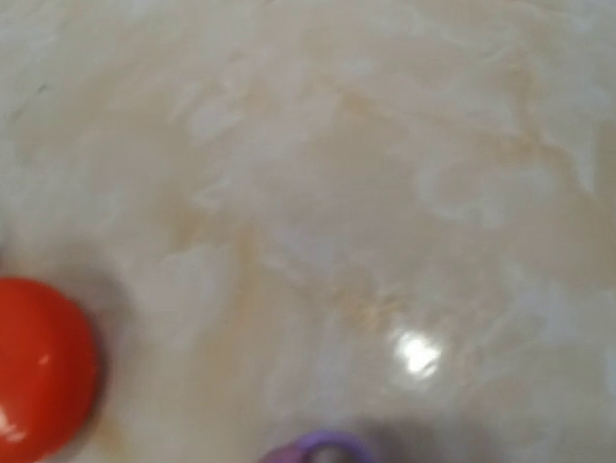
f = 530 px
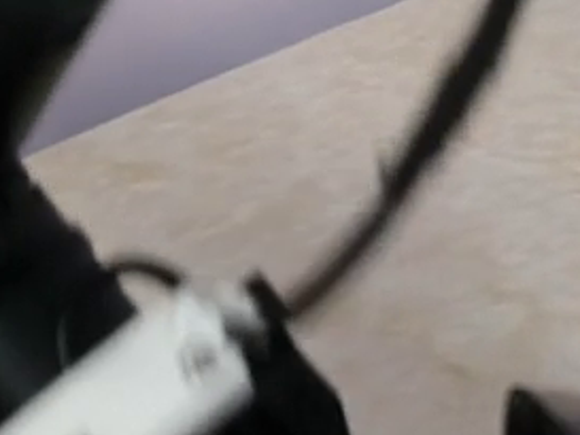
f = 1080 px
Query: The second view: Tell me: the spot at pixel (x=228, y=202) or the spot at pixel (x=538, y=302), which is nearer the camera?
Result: spot at pixel (x=538, y=302)
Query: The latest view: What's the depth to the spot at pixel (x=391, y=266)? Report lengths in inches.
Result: 23
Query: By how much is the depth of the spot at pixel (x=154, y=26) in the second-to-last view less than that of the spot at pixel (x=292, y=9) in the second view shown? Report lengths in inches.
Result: 29
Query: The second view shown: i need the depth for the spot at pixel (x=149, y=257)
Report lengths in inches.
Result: 26
